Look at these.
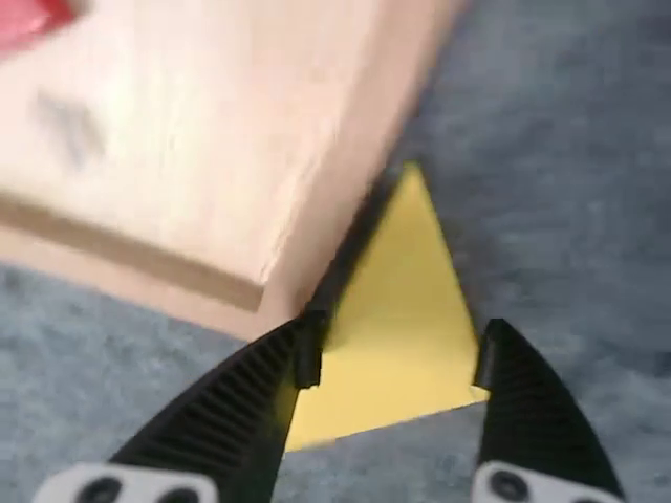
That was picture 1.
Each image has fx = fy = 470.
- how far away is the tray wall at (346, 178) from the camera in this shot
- 101 mm.
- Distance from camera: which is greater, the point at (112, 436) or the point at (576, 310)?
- The point at (112, 436).
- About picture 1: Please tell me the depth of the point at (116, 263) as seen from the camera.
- 110 mm.
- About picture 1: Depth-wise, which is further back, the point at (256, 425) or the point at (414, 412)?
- The point at (414, 412).
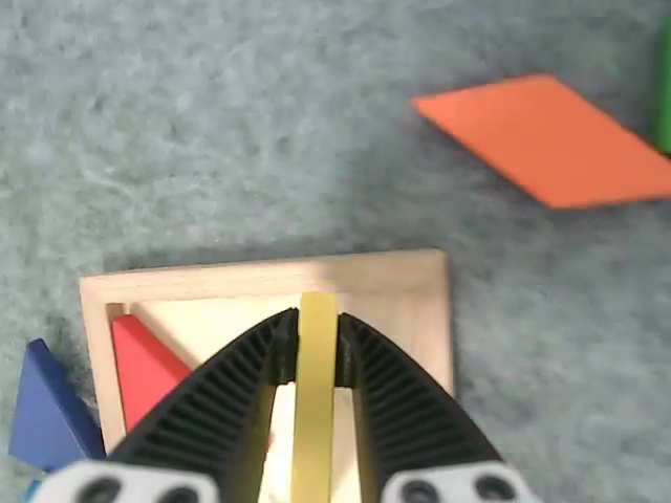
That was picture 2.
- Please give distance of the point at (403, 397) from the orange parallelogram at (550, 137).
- 78 mm.
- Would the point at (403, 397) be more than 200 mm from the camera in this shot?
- No.
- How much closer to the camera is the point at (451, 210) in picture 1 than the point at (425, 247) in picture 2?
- 38 mm.
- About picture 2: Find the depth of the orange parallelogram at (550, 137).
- 124 mm.
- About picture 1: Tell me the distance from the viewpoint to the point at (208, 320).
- 123 mm.
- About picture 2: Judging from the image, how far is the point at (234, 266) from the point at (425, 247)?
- 62 mm.
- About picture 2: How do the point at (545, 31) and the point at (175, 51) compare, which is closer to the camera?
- The point at (545, 31).
